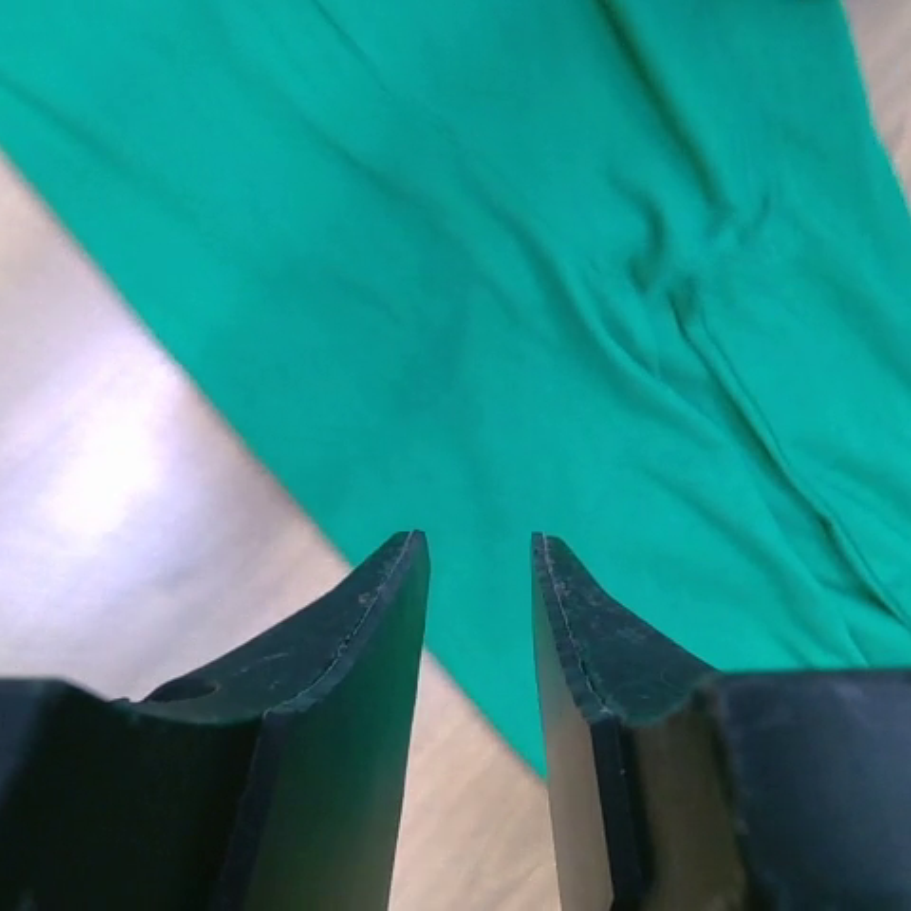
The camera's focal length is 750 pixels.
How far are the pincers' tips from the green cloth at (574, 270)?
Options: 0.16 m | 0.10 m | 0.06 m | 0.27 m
0.10 m

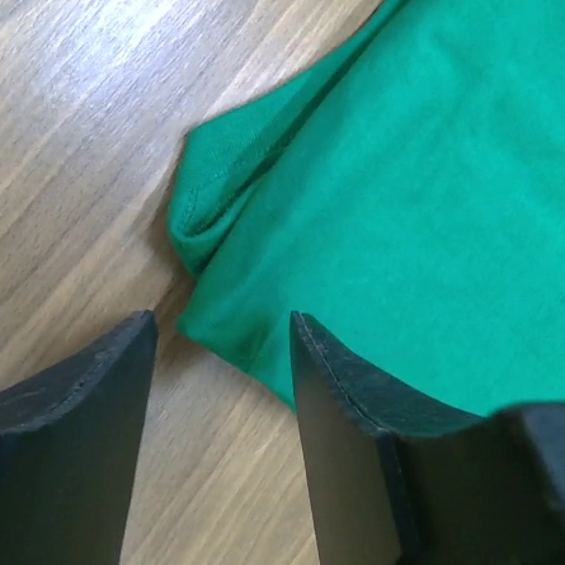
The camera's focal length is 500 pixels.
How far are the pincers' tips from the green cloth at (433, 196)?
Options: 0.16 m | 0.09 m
0.09 m

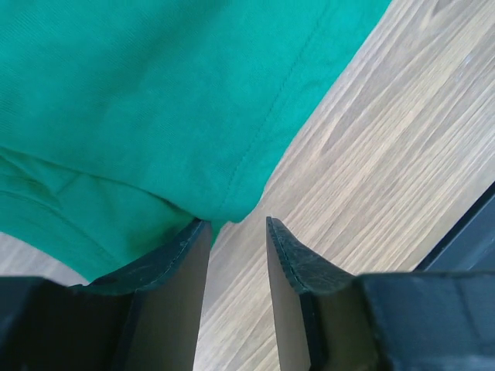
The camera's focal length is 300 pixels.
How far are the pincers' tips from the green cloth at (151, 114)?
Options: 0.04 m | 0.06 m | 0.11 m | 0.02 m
0.06 m

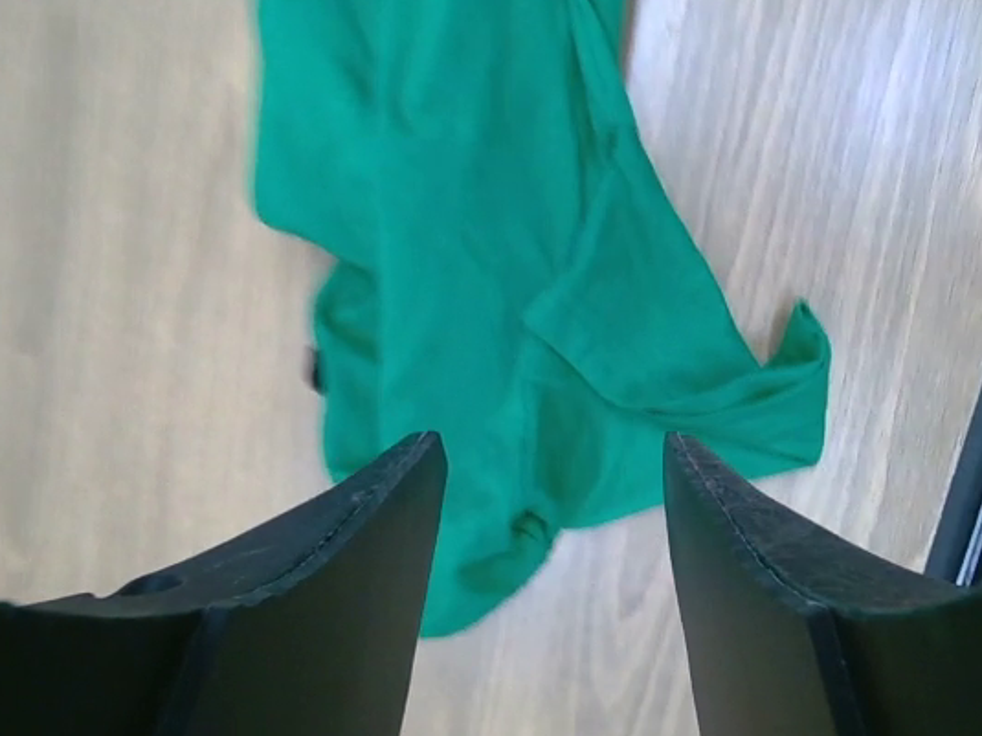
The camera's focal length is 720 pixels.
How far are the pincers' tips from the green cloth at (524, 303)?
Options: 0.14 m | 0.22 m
0.14 m

